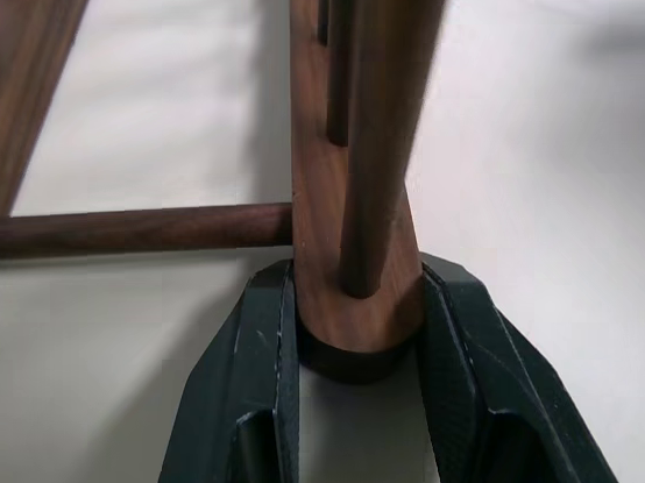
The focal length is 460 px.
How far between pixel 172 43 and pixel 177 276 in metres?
0.093

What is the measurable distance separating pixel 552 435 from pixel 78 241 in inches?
3.85

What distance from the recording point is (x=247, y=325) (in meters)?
0.071

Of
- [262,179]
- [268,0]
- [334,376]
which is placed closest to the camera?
[334,376]

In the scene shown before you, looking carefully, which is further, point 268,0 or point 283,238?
point 268,0

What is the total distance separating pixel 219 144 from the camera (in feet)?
0.425

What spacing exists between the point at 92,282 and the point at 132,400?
0.102 ft

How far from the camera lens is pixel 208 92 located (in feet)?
0.464

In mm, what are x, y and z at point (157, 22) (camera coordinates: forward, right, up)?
(164, -60, 80)

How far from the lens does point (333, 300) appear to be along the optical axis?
83 millimetres

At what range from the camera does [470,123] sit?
0.138 m

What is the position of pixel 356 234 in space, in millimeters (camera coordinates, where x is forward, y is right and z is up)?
(71, 5, 1)

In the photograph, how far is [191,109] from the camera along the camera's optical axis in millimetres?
138

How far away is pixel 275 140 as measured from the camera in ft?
0.427

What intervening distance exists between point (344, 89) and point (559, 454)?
0.234ft

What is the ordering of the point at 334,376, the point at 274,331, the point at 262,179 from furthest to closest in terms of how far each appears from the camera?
the point at 262,179
the point at 334,376
the point at 274,331

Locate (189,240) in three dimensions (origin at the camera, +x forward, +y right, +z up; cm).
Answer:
(10.5, -3.1, 0.0)

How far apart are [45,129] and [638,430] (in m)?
0.171

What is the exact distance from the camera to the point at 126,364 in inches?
3.85

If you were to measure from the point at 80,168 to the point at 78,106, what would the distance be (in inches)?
1.08

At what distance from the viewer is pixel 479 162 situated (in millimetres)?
130

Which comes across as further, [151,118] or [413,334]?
[151,118]

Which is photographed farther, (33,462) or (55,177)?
(55,177)
